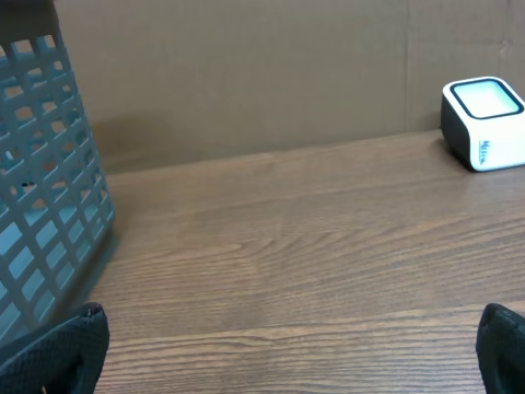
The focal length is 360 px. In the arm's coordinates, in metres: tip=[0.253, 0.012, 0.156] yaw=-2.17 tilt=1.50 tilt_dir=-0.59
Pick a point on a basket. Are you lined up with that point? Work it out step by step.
Basket: at (24, 206)
Going straight down, the gripper lands: below the picture
Offset right in the picture ≈ -0.213 m
Offset up in the picture ≈ 0.168 m
Picture right, in the arm's axes = (cos(yaw), sin(yaw)) = (cos(-2.17), sin(-2.17)) = (-0.564, -0.826)
Picture up, in the arm's axes = (-sin(yaw), cos(yaw)) = (0.826, -0.564)
Move = offset right × picture right + offset up × picture up = -0.213 × (-0.564, -0.826) + 0.168 × (0.826, -0.564) = (0.259, 0.081) m
New position = tip + move = (0.253, 0.012) + (0.259, 0.081) = (0.512, 0.093) m
Length of the move = √(0.259² + 0.081²) = 0.271 m
Lined up (within 0.02 m)? 0.271 ≥ 0.02, so no
